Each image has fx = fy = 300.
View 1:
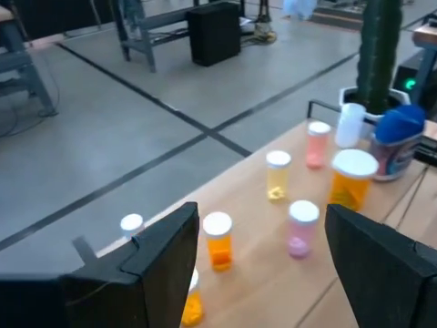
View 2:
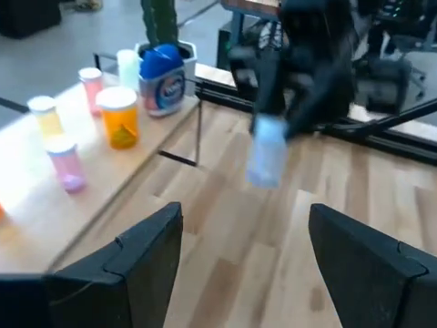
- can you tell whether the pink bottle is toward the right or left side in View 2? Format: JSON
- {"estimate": "left"}
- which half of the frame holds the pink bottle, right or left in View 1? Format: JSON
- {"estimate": "right"}
